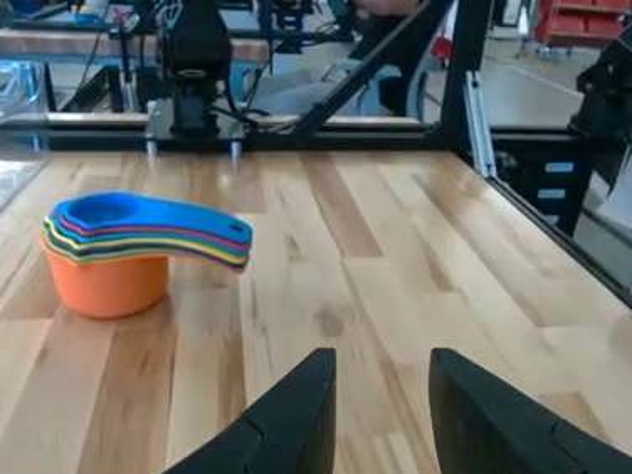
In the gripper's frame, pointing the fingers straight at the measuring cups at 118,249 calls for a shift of 157 mm to the left and 47 mm down.
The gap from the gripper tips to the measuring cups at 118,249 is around 296 mm.
